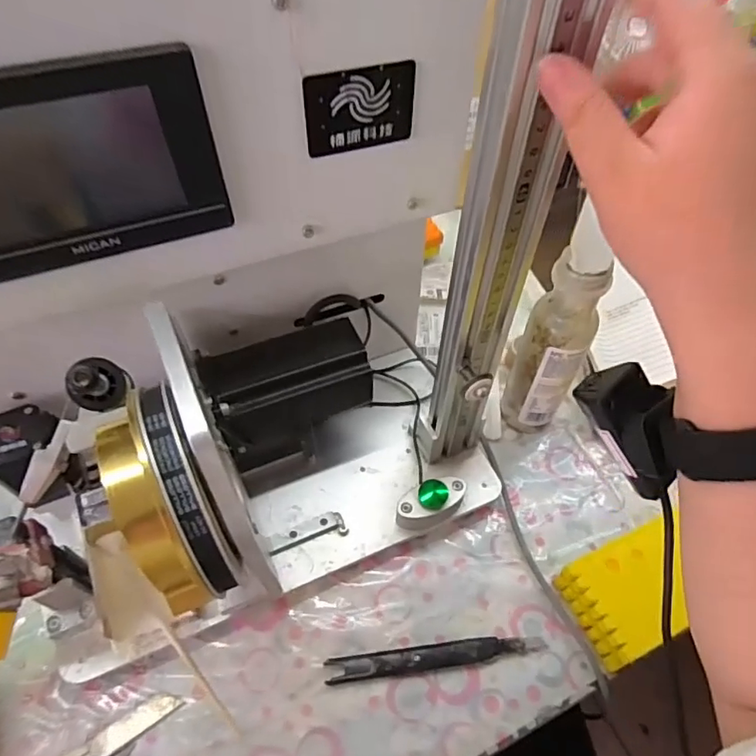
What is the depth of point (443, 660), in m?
0.398
